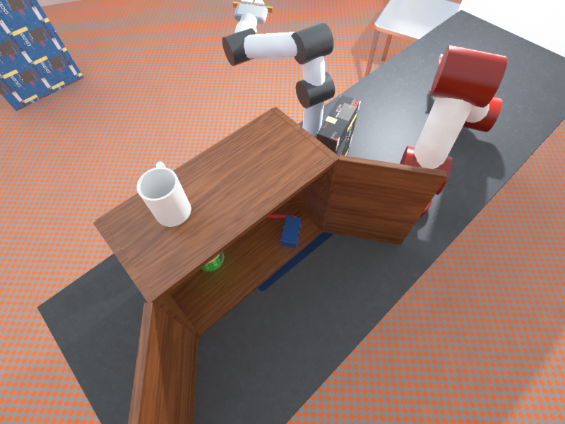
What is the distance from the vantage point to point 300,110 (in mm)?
2164

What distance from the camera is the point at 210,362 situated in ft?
2.65

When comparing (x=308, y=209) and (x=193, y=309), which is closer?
(x=193, y=309)

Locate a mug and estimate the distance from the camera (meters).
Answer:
(159,186), 0.614 meters

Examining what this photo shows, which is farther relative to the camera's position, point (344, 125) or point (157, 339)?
point (344, 125)

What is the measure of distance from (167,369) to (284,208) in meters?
0.54

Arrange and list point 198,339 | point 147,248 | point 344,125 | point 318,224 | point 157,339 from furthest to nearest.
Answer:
point 318,224
point 344,125
point 198,339
point 147,248
point 157,339

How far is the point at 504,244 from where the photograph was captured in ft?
5.51

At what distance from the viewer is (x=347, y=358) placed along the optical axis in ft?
4.68

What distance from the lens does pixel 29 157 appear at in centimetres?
199.7

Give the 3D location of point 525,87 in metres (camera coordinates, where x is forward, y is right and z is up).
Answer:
(1.273, 0.909, 0.467)

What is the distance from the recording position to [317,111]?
102.4 centimetres

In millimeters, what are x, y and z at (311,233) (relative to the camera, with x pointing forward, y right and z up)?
(961, 83, -61)

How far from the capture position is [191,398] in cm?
74.0

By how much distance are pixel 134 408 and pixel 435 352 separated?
4.332ft

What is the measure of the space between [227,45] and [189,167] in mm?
457

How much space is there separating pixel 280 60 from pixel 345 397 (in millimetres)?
2123

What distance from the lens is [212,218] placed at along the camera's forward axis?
0.63m

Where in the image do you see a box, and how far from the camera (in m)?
[291,232], 0.928 m
